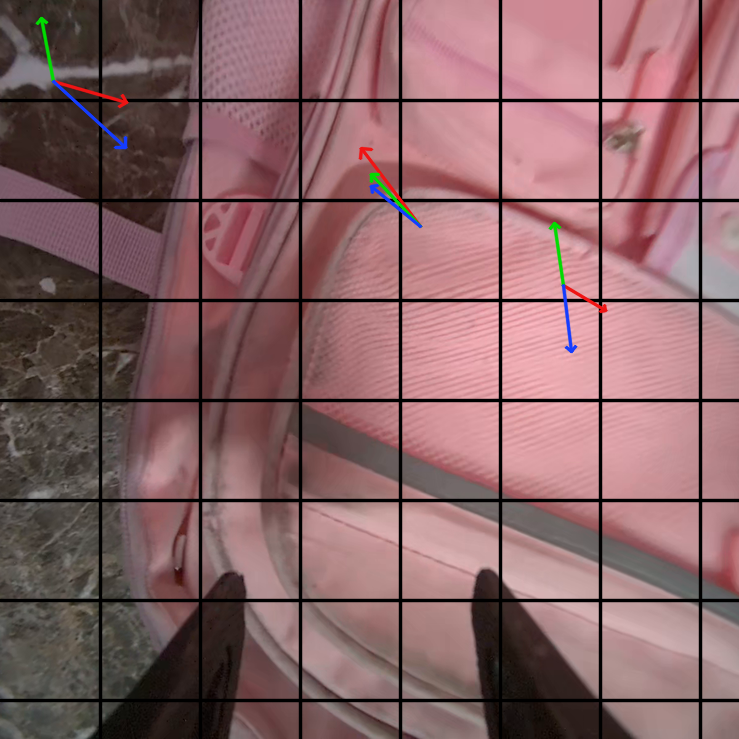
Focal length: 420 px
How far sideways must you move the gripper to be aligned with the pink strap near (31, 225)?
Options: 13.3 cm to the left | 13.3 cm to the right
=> 13.3 cm to the left
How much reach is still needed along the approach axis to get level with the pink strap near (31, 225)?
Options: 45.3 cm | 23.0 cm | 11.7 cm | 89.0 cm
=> 11.7 cm
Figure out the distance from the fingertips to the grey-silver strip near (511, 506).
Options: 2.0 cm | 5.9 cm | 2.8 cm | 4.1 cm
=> 5.9 cm
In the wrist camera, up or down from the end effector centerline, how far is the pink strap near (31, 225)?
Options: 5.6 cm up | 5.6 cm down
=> 5.6 cm up
